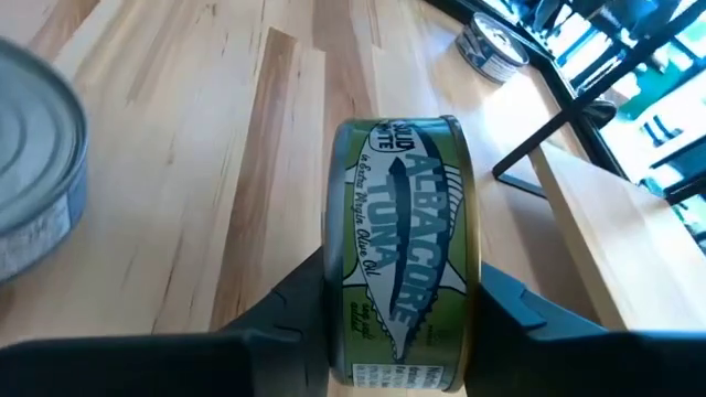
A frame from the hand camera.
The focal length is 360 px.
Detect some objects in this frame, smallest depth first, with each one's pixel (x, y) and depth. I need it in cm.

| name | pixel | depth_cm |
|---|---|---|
| silver tin can | [43, 128] | 11.0 |
| light wooden board | [213, 122] | 18.4 |
| light wooden board | [641, 268] | 24.3 |
| silver tin can | [484, 43] | 40.0 |

